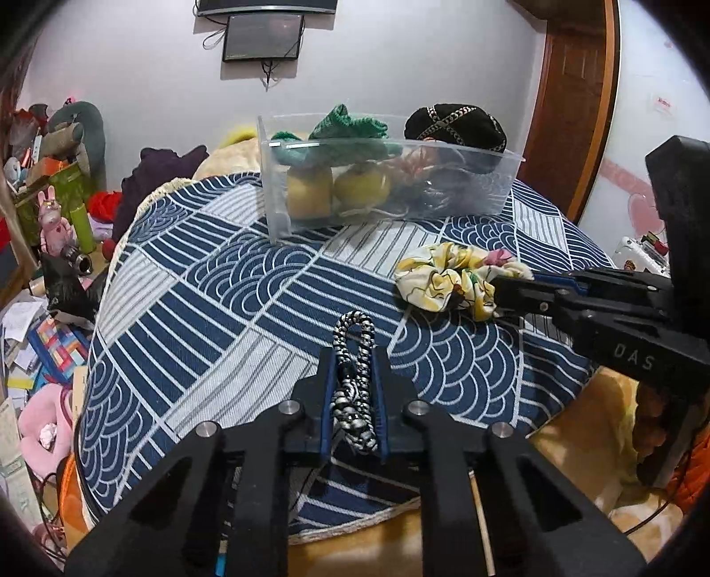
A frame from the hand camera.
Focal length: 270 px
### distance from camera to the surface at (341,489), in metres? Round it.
~0.09 metres

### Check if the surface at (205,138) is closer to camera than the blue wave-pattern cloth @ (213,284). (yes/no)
No

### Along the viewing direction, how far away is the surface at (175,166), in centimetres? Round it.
~57 centimetres

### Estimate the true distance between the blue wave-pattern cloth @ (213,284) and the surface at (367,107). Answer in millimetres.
~1647 millimetres

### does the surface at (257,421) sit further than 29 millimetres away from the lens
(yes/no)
Yes

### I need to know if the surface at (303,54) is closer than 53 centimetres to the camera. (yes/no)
No

